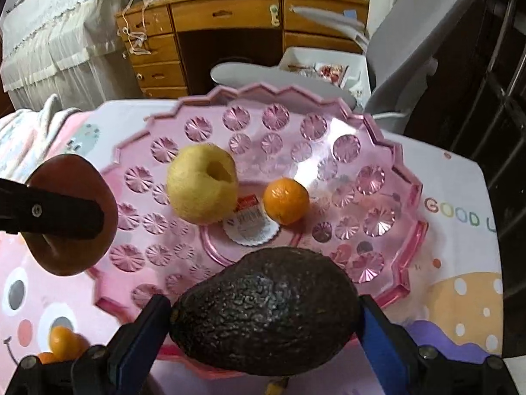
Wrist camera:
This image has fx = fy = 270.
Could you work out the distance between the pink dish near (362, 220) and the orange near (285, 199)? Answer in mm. ~67 millimetres.
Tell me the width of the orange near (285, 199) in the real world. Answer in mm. ~40 millimetres.
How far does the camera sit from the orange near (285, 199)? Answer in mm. ~218 millimetres.
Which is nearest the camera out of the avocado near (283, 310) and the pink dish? The avocado.
